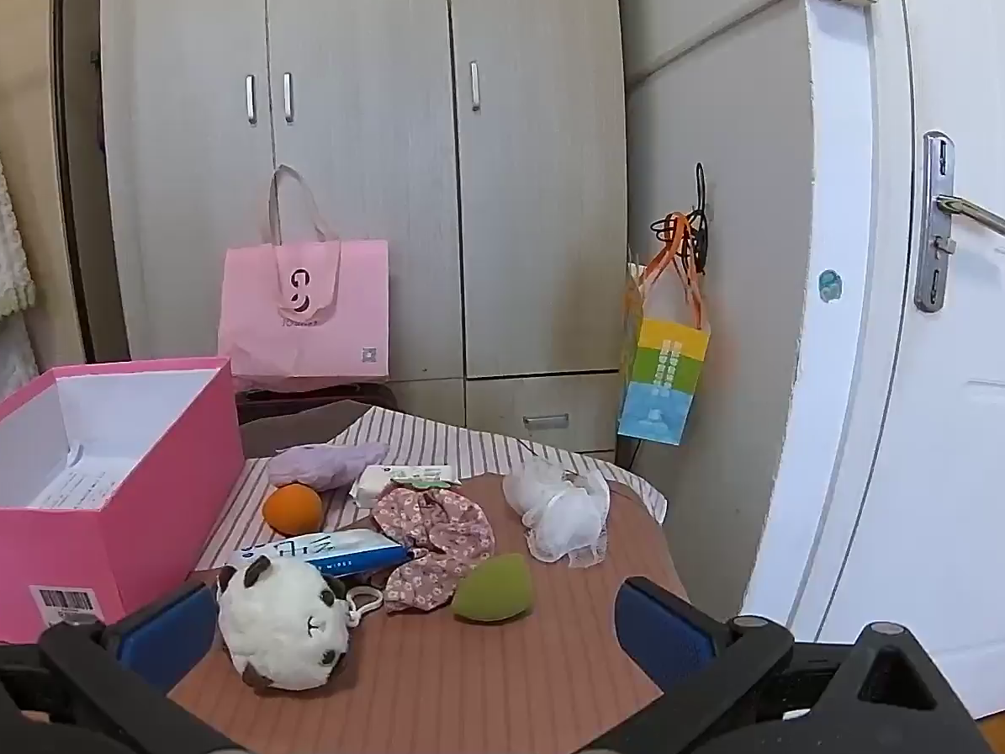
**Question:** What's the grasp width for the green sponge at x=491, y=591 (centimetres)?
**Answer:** around 5.2 centimetres

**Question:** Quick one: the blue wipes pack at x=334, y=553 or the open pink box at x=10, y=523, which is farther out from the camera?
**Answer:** the blue wipes pack

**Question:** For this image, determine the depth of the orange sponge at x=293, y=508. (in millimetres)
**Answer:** around 481 millimetres

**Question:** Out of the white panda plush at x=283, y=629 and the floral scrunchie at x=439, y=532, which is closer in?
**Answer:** the white panda plush

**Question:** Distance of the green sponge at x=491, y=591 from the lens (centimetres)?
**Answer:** around 38.4 centimetres

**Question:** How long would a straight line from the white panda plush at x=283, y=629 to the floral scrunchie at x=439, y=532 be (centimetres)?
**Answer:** around 14.2 centimetres

